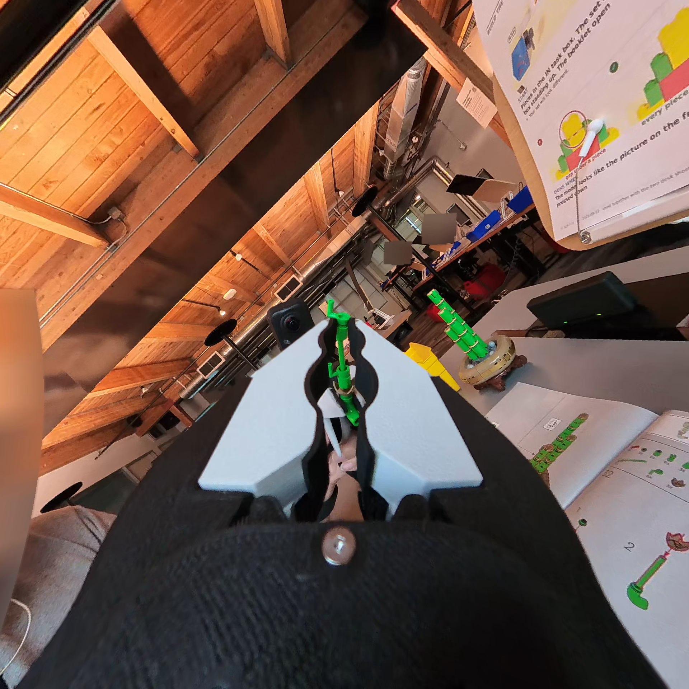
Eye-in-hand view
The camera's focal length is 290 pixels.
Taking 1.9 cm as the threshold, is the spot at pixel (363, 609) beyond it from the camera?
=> yes
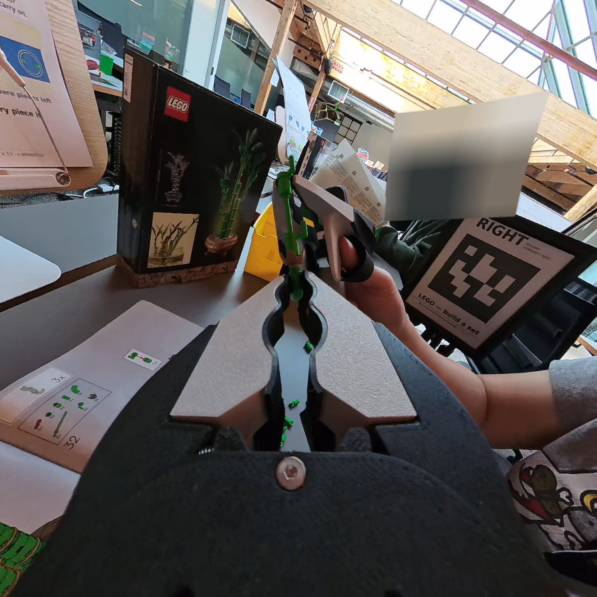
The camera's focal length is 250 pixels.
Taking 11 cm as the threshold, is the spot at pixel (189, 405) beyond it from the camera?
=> no
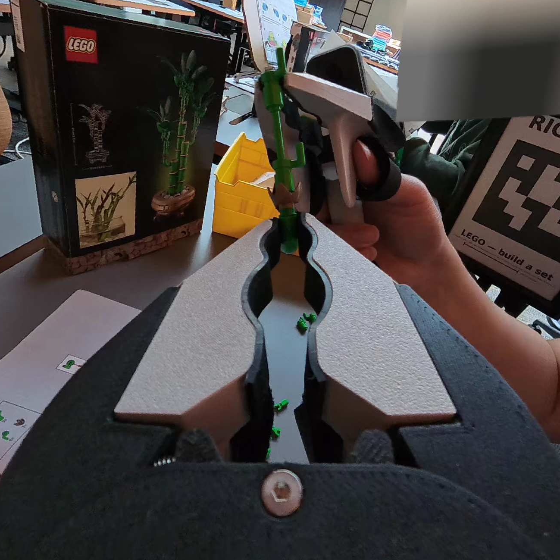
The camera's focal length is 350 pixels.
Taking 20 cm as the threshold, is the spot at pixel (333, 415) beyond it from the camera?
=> no
